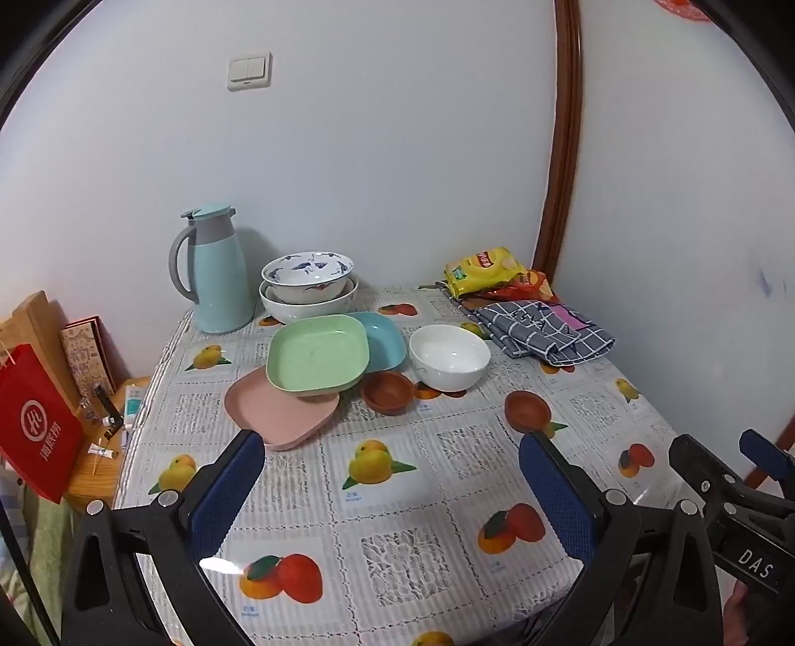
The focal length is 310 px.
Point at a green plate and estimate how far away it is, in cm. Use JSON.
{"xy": [318, 355], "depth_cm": 43.7}
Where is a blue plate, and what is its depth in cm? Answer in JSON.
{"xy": [385, 339], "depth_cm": 51.7}
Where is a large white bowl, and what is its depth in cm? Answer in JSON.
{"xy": [285, 312], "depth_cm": 50.2}
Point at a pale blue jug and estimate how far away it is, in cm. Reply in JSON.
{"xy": [219, 292], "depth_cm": 48.9}
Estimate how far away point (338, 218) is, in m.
0.622
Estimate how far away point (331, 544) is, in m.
0.250
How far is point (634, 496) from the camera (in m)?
0.281
